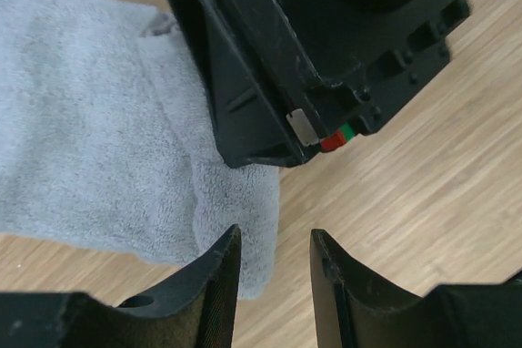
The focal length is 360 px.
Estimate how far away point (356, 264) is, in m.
0.10
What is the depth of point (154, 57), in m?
0.14
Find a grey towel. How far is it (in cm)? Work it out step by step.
Pixel: (108, 163)
Edge pixels: (108, 250), (156, 9)
Apparent span = √((156 - 108)² + (250 - 9)²) = 246 px
Real span ≈ 13.6 cm
Depth = focal length · real span / apparent span = 360 · 13.6 / 246 = 19.9 cm
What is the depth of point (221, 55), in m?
0.12
